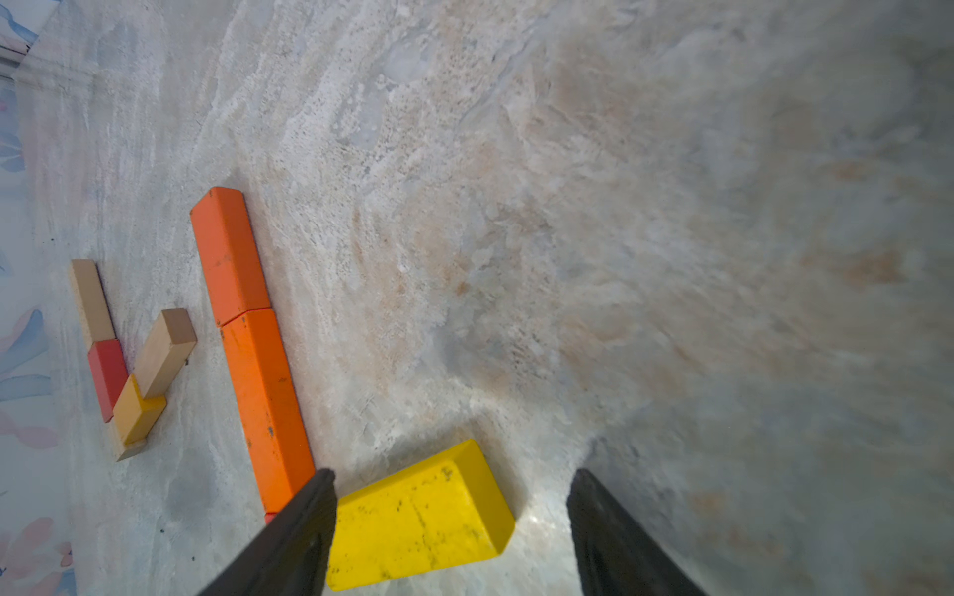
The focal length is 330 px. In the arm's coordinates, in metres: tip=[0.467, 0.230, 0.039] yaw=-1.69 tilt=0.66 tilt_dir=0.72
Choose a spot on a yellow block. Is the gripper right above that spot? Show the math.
Yellow block: pixel (432, 518)
Where the gripper would land: (478, 466)
Error right in the image ≈ -0.014 m
Error up in the image ≈ -0.018 m
Image right, in the arm's axes = (cos(yaw), sin(yaw)) = (cos(-1.69), sin(-1.69)) = (-0.119, -0.993)
Image up, in the arm's axes = (-sin(yaw), cos(yaw)) = (0.993, -0.119)
Move = error right × image right + error up × image up = -0.014 × (-0.119, -0.993) + (-0.018) × (0.993, -0.119) = (-0.016, 0.016) m
New position = tip + move = (0.467, 0.230) + (-0.016, 0.016) = (0.451, 0.246) m
Length of the move = √((-0.016)² + 0.016²) = 0.023 m
Lined up (within 0.02 m)? 0.023 ≥ 0.02, so no
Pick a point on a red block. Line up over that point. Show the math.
Red block: pixel (107, 363)
Where the gripper would land: (478, 466)
Error right in the image ≈ -0.342 m
Error up in the image ≈ -0.009 m, after correcting for the viewing angle (in raw pixels, the point is above the landing spot)
Image right, in the arm's axes = (cos(yaw), sin(yaw)) = (cos(-1.69), sin(-1.69)) = (-0.119, -0.993)
Image up, in the arm's axes = (-sin(yaw), cos(yaw)) = (0.993, -0.119)
Move = error right × image right + error up × image up = -0.342 × (-0.119, -0.993) + (-0.009) × (0.993, -0.119) = (0.032, 0.341) m
New position = tip + move = (0.467, 0.230) + (0.032, 0.341) = (0.499, 0.571) m
Length of the move = √(0.032² + 0.341²) = 0.342 m
Lined up before moving (within 0.02 m)? 0.342 ≥ 0.02, so no
